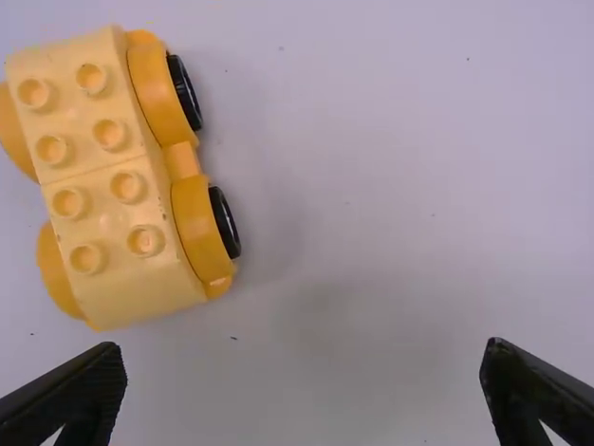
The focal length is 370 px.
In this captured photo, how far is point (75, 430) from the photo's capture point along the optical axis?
0.266ft

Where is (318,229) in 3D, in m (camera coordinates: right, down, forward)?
(0.008, 0.003, 0.148)

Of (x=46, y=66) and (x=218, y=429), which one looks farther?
(x=218, y=429)

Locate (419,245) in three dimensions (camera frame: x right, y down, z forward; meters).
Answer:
(0.050, 0.009, 0.150)

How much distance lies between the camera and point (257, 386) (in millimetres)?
145

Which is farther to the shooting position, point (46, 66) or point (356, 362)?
point (356, 362)

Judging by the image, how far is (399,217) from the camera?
0.150m

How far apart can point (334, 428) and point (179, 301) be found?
8.3 centimetres

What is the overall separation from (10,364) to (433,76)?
0.657 ft

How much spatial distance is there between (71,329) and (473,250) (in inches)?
6.36

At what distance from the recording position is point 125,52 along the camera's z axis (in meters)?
0.115

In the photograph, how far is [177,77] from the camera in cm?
12.0

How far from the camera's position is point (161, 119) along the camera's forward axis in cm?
11.7

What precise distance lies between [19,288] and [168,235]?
0.080 m

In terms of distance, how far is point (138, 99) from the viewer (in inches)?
4.45

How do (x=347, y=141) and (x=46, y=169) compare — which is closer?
(x=46, y=169)

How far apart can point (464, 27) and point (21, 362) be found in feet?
0.721

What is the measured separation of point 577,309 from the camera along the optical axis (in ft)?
0.506

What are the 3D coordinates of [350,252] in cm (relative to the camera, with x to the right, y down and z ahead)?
(2.1, 1.2, 14.8)

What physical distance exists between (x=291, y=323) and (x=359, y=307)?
0.090 feet

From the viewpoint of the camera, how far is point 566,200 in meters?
0.155
